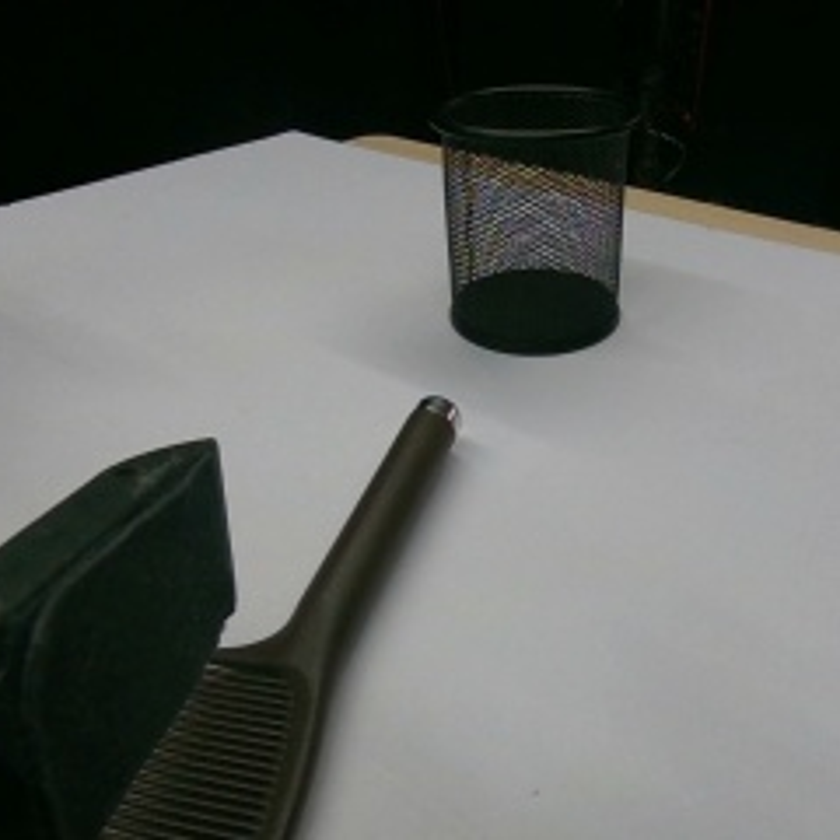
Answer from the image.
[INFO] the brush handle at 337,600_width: 1.7 cm
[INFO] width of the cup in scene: 7.6 cm
